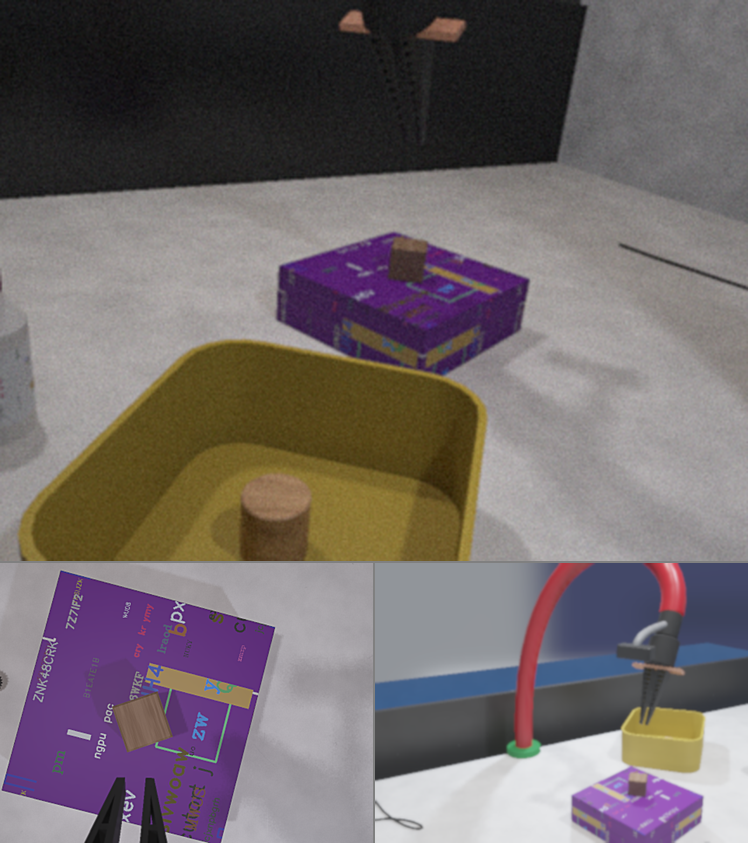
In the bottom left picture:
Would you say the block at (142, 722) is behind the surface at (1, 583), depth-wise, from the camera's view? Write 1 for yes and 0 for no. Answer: 0
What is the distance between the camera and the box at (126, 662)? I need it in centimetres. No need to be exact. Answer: The depth is 25 cm.
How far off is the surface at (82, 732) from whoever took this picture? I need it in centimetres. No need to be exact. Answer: Roughly 25 cm.
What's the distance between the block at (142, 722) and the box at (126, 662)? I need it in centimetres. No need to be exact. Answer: About 6 cm, straight-line.
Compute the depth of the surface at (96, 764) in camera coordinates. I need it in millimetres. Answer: Around 250 mm.
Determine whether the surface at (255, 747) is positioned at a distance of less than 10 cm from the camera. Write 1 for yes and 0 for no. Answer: 0
